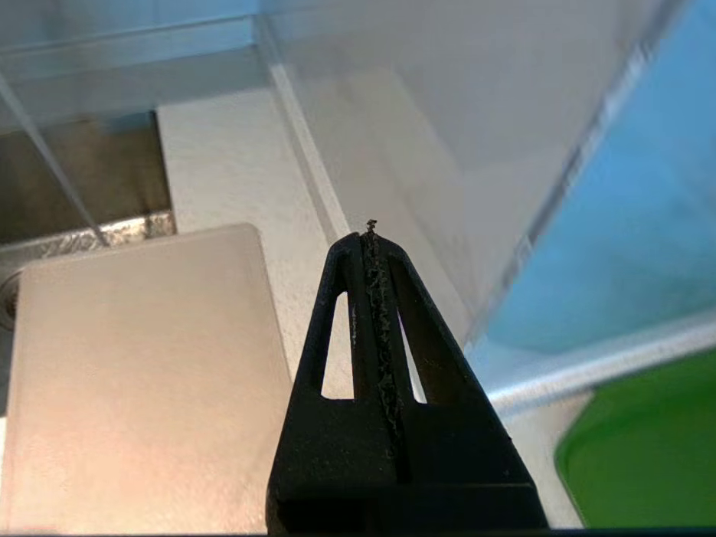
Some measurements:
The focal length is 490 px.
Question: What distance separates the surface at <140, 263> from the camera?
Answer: I'd estimate 19.2in.

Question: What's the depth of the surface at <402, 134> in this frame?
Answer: 12.1in.

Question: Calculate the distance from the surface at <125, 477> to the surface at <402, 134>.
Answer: The distance is about 13.3in.

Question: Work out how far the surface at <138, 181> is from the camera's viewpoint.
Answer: Close to 28.7in.

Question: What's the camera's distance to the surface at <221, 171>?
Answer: Around 22.2in.

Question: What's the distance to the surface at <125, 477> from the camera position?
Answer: Depth: 15.0in.

